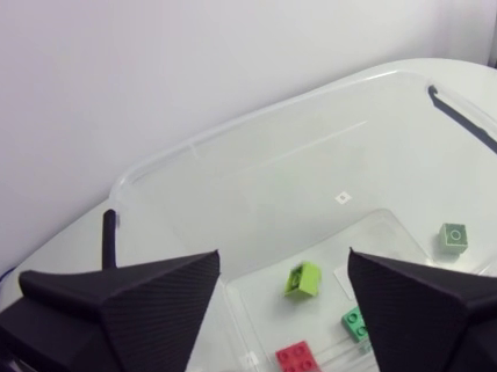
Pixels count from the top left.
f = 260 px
Between the red brick at (299,359) and the dark green brick at (455,236), the one more in the foreground is the red brick.
The estimated width of the lime brick at (302,279) is 35 mm.
